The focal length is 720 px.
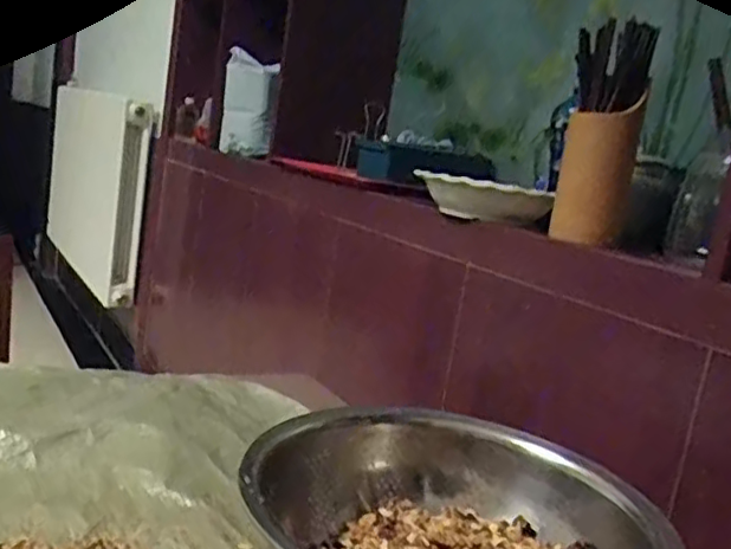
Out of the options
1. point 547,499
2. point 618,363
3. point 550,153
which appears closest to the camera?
point 547,499

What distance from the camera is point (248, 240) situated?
6.228 feet

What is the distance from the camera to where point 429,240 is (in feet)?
3.896

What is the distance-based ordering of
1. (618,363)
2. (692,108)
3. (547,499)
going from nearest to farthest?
(547,499), (618,363), (692,108)

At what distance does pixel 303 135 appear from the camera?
5.702 ft

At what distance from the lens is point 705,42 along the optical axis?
1065 mm

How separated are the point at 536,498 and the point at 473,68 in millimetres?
1086

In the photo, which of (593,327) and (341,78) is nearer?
(593,327)

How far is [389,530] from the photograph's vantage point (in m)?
0.555

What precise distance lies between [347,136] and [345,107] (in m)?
0.066

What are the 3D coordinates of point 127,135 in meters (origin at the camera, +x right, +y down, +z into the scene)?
(-0.830, -0.484, 2.512)

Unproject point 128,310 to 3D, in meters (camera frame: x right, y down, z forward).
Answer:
(-0.868, 0.132, 2.639)

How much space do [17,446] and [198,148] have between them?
183.9cm

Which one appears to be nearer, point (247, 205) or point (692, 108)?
point (692, 108)

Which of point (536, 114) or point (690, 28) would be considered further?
point (536, 114)

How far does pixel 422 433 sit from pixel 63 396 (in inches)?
15.96

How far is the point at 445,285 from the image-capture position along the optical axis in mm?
1089

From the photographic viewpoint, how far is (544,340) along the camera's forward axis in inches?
38.29

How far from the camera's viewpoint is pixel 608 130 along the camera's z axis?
846 mm

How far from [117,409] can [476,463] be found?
373 mm

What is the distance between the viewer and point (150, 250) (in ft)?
8.518

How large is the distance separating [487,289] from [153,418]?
0.492 m

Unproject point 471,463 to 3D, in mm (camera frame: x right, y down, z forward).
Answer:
(95, 169, 645)
